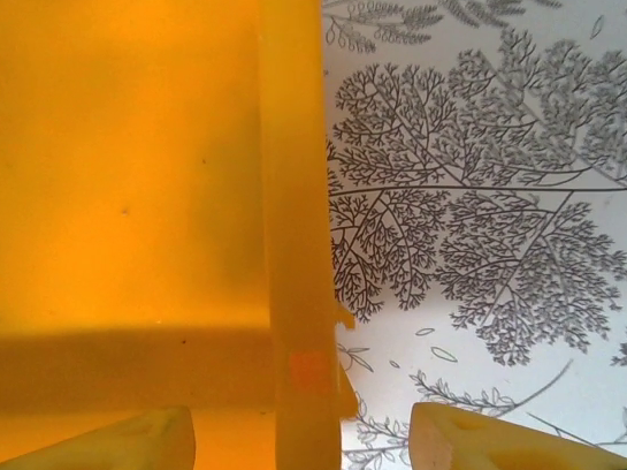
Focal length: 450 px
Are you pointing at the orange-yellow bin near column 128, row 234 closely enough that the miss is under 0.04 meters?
No.
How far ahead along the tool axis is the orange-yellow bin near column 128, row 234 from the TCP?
Close to 6.4 centimeters.
